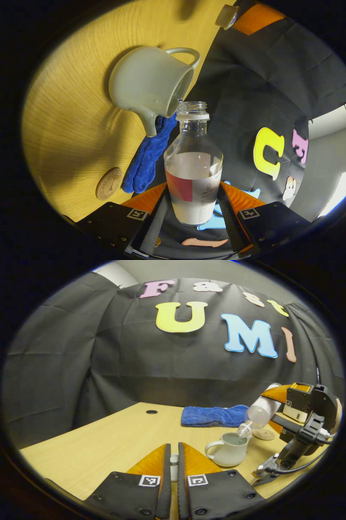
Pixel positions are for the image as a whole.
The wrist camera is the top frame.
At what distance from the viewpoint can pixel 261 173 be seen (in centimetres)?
46.4

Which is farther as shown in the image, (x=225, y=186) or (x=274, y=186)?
(x=274, y=186)

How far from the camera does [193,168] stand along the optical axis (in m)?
0.089

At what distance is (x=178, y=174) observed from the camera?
93mm

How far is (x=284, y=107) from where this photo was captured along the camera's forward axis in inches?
19.11

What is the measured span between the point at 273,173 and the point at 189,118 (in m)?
0.770

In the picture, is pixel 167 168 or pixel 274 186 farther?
pixel 274 186

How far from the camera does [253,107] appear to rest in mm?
520

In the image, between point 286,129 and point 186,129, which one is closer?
point 186,129

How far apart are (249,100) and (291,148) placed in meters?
0.537

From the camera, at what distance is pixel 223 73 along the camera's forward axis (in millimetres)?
514

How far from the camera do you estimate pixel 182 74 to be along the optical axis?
2.62 inches

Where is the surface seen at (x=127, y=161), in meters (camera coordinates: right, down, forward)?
(-0.091, 0.067, 0.205)

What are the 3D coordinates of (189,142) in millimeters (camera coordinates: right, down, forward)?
(13, 12, 97)

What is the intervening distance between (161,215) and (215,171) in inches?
2.83

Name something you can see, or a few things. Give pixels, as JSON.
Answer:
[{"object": "clear plastic water bottle", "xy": [194, 170]}]

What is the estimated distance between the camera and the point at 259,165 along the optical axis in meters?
0.467

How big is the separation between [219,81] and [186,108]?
566 mm
